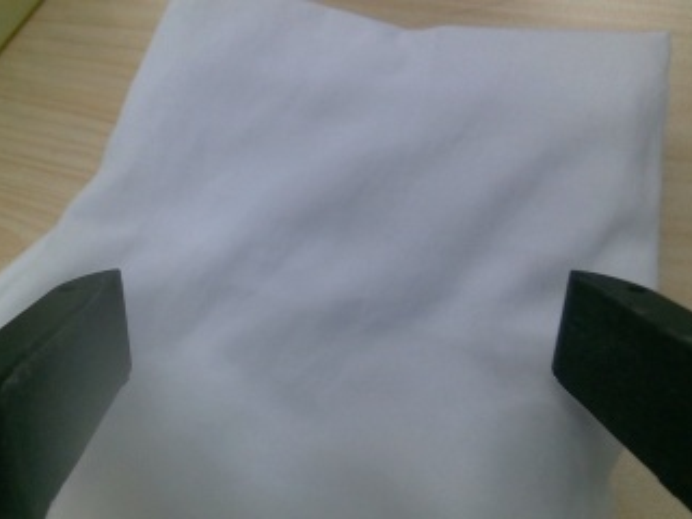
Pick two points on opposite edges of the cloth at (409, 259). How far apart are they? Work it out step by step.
Actual size ~ 17.7 cm
Opposite edges: (16, 259), (656, 259)
Apparent size = 656 - 16 = 640 px
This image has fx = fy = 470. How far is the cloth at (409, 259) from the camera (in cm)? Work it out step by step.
Distance = focal length * actual size / apparent size = 470 * 17.7 / 640 = 13.0 cm
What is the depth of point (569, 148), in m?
0.125
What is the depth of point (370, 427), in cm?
11.1
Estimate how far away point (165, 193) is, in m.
0.145
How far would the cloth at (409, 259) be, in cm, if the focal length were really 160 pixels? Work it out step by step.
Distance = focal length * actual size / apparent size = 160 * 17.7 / 640 = 4.4 cm
